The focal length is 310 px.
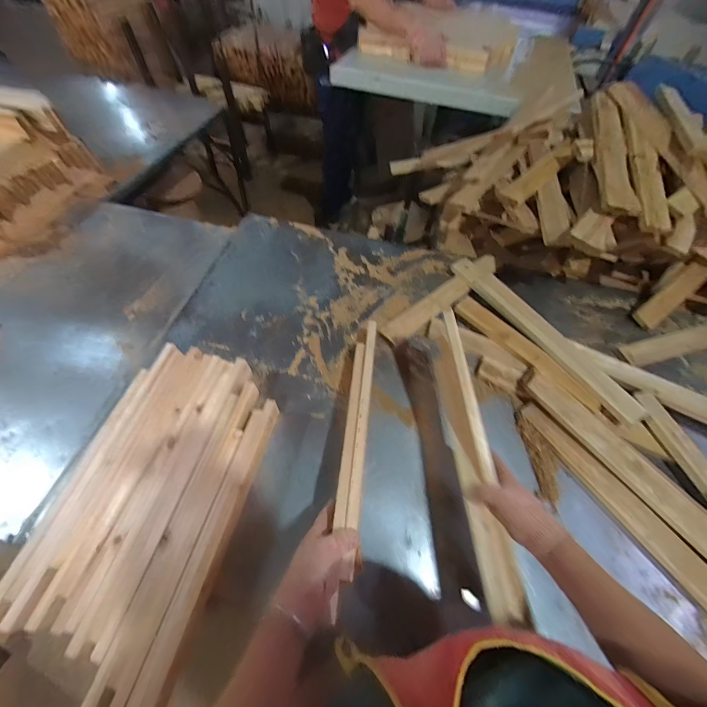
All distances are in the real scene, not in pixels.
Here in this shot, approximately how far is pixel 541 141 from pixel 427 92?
2.209 ft

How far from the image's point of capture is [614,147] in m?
0.881

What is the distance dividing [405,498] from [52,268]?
1.214m

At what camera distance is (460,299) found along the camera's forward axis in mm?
910

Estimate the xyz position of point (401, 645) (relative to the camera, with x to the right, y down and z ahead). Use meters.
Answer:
(0.080, 0.488, 0.513)

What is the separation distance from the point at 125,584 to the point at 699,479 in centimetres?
113.0

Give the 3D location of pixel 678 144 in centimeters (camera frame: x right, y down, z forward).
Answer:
(90.2, -57.9, 85.3)

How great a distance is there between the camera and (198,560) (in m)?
0.525

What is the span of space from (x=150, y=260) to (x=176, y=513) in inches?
31.03

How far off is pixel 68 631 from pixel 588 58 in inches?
123.37

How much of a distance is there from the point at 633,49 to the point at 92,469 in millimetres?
2664

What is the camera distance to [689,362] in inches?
33.95

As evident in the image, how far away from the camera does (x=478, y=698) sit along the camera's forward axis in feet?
0.703

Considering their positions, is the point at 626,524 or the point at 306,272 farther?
the point at 306,272

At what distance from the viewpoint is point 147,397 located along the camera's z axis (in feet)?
2.130

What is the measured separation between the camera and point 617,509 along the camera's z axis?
64.1 centimetres

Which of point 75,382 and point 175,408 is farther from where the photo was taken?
point 75,382

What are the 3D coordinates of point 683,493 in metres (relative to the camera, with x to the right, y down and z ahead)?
(0.689, 0.293, 0.642)

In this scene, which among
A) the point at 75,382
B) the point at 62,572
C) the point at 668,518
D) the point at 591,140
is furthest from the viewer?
the point at 591,140

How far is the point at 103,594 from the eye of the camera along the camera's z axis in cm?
48.3

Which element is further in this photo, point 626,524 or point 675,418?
point 675,418

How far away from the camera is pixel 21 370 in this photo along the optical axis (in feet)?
2.471

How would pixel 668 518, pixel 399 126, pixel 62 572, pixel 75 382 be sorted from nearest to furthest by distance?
pixel 62 572, pixel 668 518, pixel 75 382, pixel 399 126
